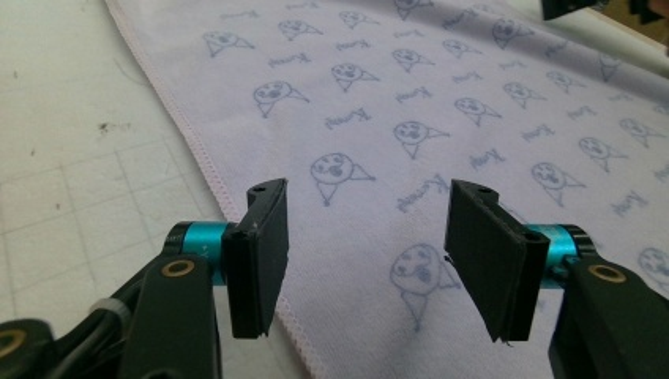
> Tell me: the spot at (234,239) or the spot at (415,171), which is nearer the camera?
the spot at (234,239)
> Which of the spot at (524,202) and the spot at (625,292) is at the greater distance from the camera?
the spot at (524,202)
> Could you check which is nearer to the camera, the spot at (548,122) or the spot at (62,174)?
the spot at (62,174)
> Please give distance of the spot at (415,171) from the spot at (625,292).
approximately 115 millimetres
> Is the spot at (529,79) more than 170 millimetres from where the picture was taken? Reply YES or NO.
YES
> how far is it the spot at (529,79) to the spot at (62,174)
approximately 293 millimetres
> How far is the spot at (234,239) located from the spot at (548,122)?
approximately 229 millimetres
